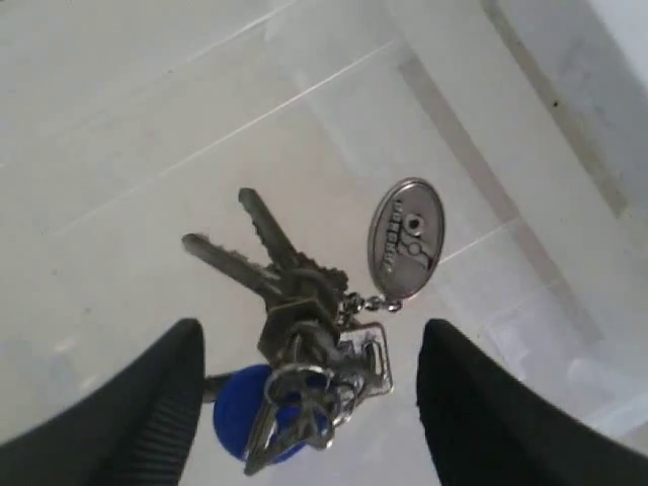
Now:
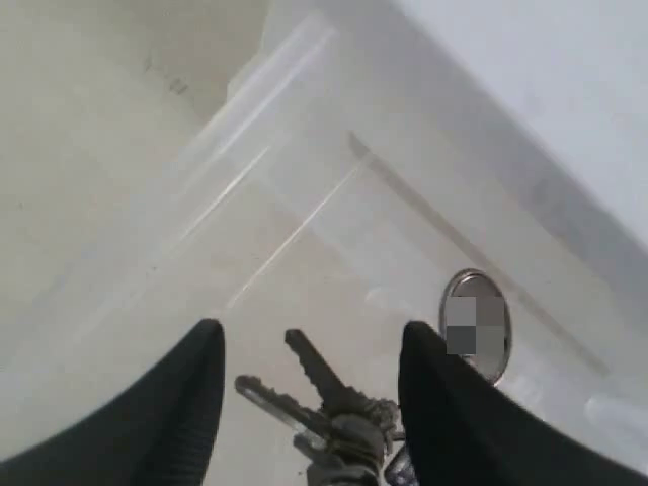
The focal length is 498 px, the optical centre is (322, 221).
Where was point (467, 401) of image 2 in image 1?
on the gripper
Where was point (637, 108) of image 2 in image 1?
out of view
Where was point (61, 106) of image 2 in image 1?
out of view
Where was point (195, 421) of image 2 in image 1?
on the gripper
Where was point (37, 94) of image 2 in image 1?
out of view
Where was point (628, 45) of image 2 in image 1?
out of view
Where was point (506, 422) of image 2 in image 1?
on the gripper
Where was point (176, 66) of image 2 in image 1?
out of view
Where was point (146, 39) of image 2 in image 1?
out of view
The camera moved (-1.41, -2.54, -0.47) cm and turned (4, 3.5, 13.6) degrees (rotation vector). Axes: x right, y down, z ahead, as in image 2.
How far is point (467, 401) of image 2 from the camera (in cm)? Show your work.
Same point in image 1: it moves with the camera, so can't triangulate
Depth ~ 8.3 cm
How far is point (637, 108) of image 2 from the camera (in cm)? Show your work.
Same point in image 1: out of view, so can't triangulate
Depth ~ 10.0 cm
